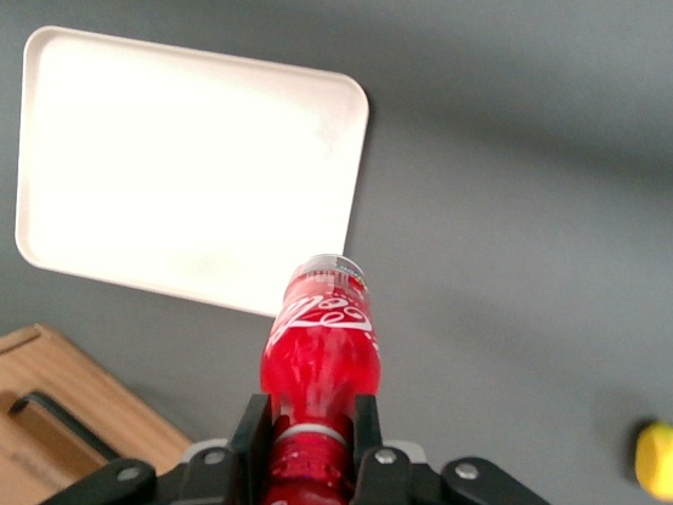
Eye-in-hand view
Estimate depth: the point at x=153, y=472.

Approx. 10.6 cm.

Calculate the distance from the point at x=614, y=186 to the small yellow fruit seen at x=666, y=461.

Approx. 29.7 cm.

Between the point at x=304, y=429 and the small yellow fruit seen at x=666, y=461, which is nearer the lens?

The point at x=304, y=429.

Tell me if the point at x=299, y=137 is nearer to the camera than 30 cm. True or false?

False.

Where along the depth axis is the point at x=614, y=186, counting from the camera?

Approx. 48.9 cm.

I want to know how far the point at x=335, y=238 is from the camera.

Approx. 51.6 cm.

